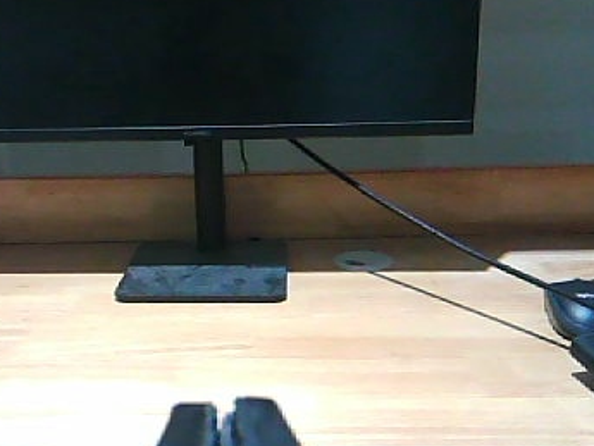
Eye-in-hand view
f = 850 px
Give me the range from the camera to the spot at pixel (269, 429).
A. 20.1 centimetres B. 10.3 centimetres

B

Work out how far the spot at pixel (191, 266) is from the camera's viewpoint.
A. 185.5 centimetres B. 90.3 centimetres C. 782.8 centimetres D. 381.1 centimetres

B

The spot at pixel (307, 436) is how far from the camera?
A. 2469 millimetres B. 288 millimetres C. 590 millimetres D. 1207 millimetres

C

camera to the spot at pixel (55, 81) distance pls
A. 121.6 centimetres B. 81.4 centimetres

B

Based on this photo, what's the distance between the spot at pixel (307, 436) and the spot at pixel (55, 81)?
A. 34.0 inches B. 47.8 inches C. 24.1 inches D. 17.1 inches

D

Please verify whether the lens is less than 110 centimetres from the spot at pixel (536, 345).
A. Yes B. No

A

